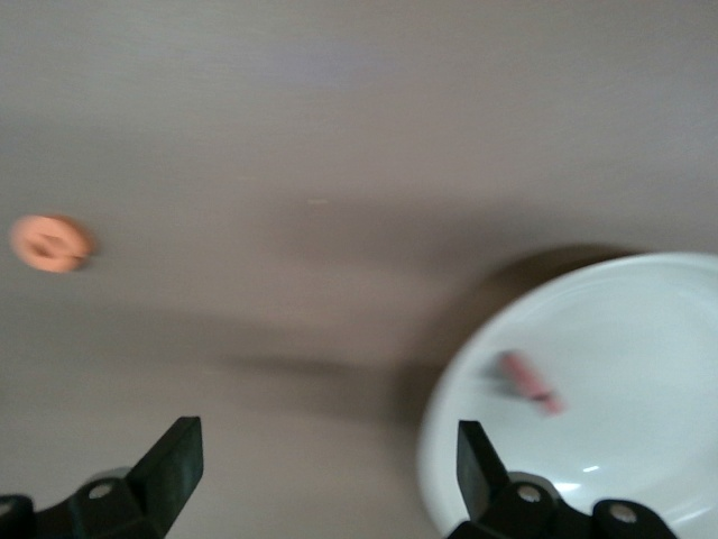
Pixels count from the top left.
The camera is separated from the beige plate @ <606, 336> by 22.1 centimeters.
The z-distance from the camera to the spot at <265, 212> is 20.1 centimeters.
The spot at <481, 28> lies at roughly 18.1 centimeters from the camera.
The range from the camera to the spot at <541, 377> is 22.7 centimeters.
